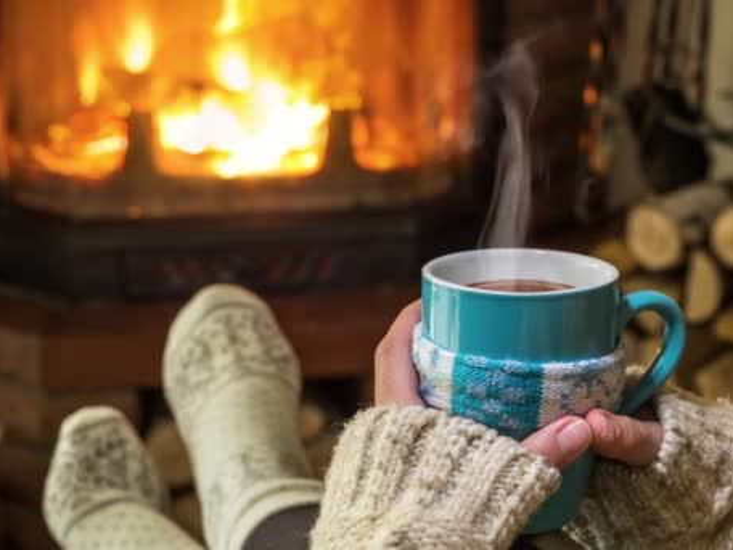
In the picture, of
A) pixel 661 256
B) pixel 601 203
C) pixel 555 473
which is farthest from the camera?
pixel 601 203

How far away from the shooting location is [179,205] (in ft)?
5.21

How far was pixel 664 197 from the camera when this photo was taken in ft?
5.14

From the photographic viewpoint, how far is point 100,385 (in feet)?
4.96

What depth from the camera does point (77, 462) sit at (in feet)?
3.97

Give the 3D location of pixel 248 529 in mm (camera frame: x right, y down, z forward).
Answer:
(-97, 210, 973)

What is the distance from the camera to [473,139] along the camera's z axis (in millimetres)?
1638

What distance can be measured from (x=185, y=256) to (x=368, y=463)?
0.98 m

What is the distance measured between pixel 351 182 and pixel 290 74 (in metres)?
0.17

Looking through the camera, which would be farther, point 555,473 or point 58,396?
point 58,396

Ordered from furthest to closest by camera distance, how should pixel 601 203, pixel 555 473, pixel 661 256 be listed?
pixel 601 203 → pixel 661 256 → pixel 555 473

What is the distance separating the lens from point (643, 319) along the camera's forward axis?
153 cm

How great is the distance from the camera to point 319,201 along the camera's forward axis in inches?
63.2

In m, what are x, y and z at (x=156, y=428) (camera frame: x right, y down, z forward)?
(-0.27, 0.20, 1.53)

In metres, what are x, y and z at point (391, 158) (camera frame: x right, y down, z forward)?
(0.03, -0.16, 1.63)

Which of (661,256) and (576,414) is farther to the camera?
(661,256)

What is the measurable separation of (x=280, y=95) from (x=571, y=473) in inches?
39.9

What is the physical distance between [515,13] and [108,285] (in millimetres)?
674

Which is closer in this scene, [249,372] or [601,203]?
[249,372]

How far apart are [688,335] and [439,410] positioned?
37.2 inches

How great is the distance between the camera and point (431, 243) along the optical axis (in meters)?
1.63

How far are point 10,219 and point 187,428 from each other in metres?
0.58

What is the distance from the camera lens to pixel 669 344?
693 millimetres
